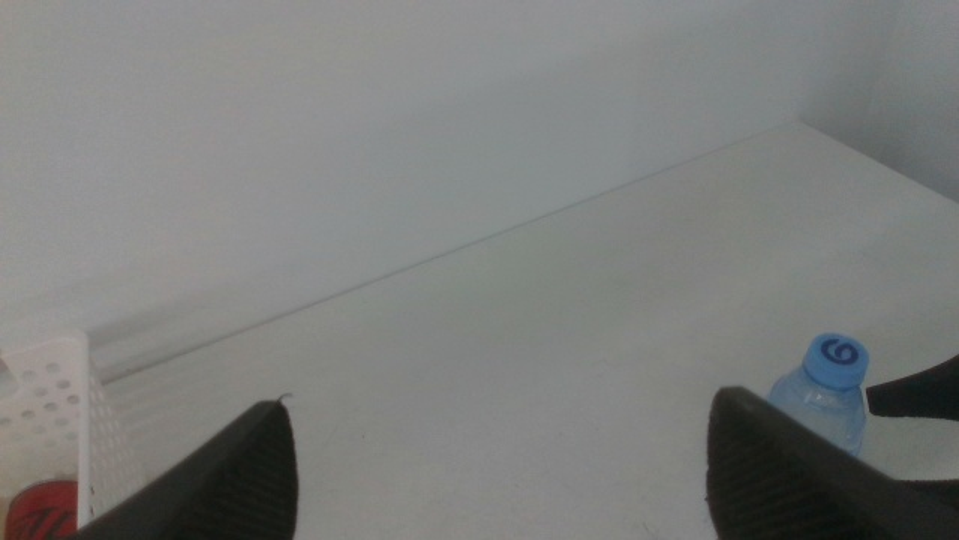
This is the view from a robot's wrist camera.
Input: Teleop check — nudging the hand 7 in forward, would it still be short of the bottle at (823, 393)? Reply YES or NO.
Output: YES.
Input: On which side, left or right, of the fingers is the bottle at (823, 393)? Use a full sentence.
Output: Measured against the claw, the bottle at (823, 393) lies right.
